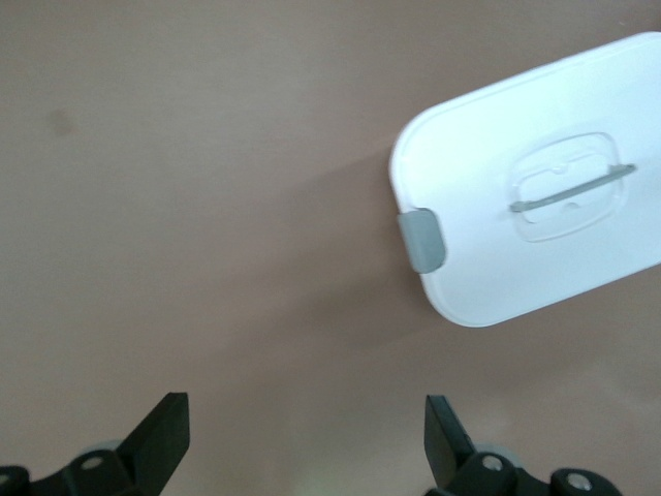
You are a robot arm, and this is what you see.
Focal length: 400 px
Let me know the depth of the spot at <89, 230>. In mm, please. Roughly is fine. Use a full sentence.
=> The range from the camera to the spot at <89, 230> is 502 mm.
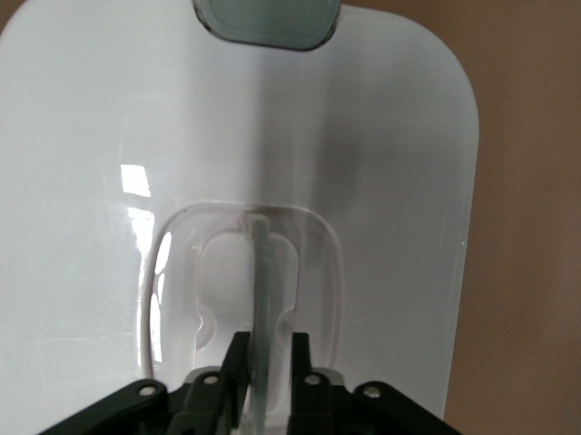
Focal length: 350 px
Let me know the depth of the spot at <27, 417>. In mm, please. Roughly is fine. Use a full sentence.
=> The range from the camera to the spot at <27, 417> is 214 mm.
